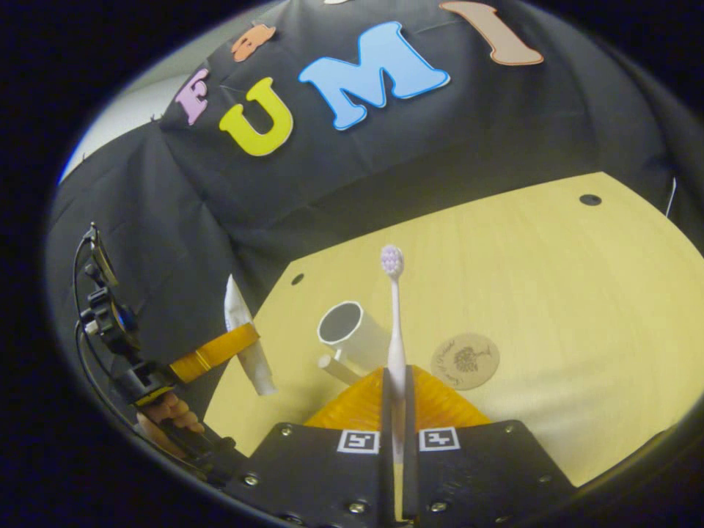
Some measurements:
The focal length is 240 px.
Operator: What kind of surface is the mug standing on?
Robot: A light wooden table
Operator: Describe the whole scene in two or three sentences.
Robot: A gripper holds a toothbrush upright above a light wooden table, with a white mug and a round brown coaster nearby. On the left, another gripper with orange fingers holds a white, tube-like object. Behind the table is a black cloth decorated with large colourful letters.
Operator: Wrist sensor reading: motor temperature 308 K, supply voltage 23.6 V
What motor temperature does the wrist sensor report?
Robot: 308 K
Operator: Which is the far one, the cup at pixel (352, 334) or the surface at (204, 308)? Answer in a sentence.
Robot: For the cup at pixel (352, 334) versus the surface at (204, 308), the deeper object is the surface at (204, 308).
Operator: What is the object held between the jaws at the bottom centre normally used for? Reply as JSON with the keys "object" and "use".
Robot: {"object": "toothbrush", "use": "cleaning teeth"}
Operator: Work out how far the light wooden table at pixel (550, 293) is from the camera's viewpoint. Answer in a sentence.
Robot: The z-distance from the camera to the light wooden table at pixel (550, 293) is 25 centimeters.
